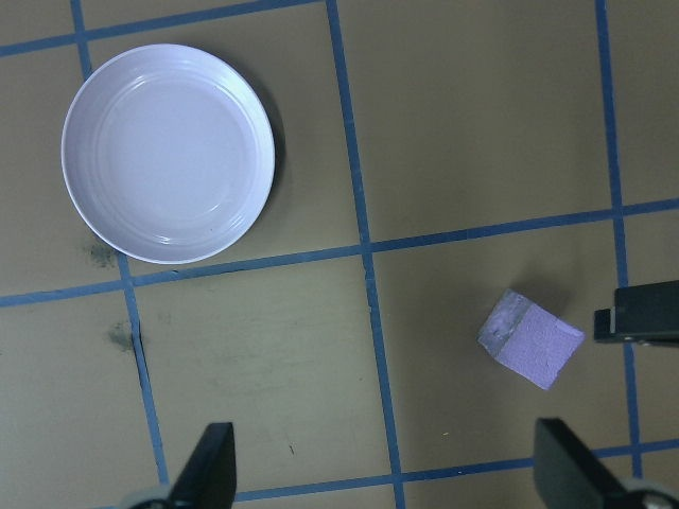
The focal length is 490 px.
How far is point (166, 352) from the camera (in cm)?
49.5
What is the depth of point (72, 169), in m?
0.46
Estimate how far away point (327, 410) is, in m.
0.49
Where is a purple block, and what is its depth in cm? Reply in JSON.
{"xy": [524, 338], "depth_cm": 41.6}
